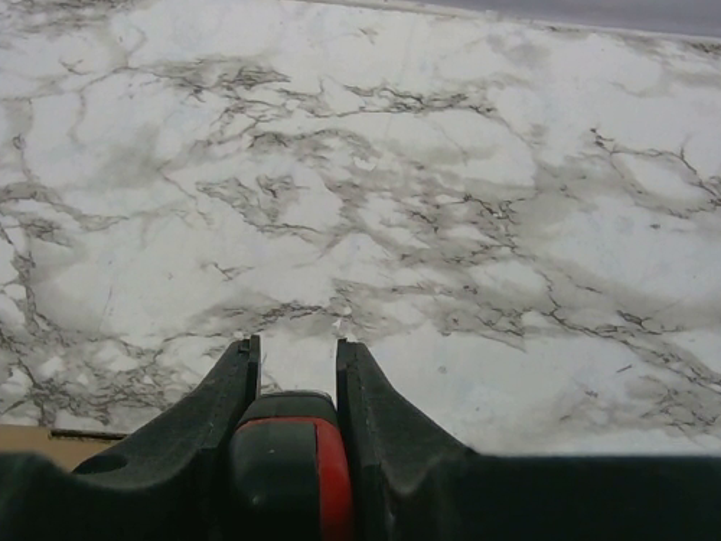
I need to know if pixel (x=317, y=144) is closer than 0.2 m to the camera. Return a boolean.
false
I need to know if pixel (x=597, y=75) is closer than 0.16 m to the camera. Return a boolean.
false
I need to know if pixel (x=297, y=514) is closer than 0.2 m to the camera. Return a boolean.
true
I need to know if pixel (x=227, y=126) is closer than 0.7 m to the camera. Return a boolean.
true
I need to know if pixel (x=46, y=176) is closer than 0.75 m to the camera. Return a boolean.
true
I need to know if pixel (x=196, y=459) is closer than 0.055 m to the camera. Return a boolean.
false
